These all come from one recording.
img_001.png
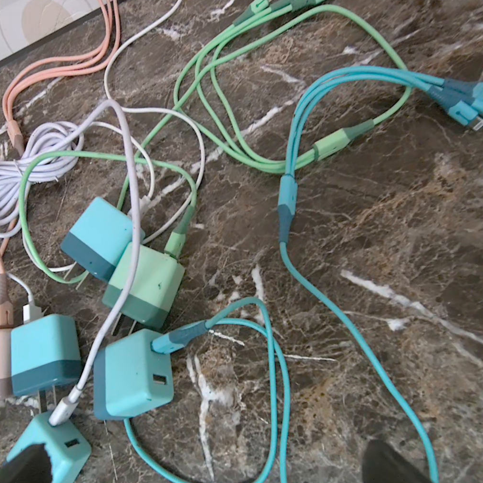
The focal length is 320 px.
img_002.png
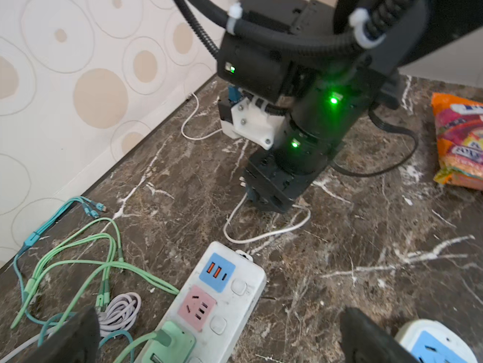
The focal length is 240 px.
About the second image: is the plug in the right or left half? left
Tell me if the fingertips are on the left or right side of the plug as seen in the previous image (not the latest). right
